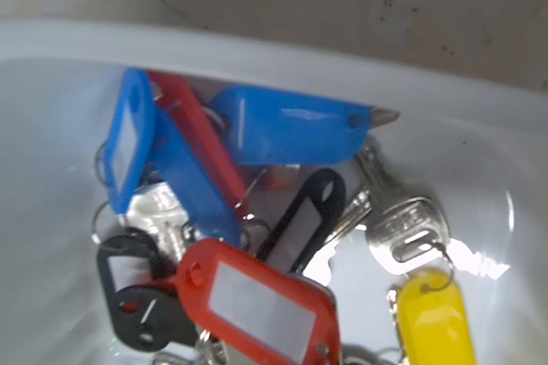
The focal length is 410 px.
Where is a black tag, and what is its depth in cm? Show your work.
Position in the image: (298, 237)
Opposite edges: (287, 208), (326, 235)
Span in the image = √((326 − 287)² + (235 − 208)²) = 47 px
Physical span ≈ 1.5 cm
Distance = focal length × physical span ÷ span in the image = 410 × 1.5 ÷ 47 = 13.1 cm
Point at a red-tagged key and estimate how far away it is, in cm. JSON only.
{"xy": [181, 103], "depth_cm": 11.3}
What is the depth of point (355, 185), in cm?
12.7
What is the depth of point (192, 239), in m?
0.131
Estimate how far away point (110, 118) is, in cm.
12.5
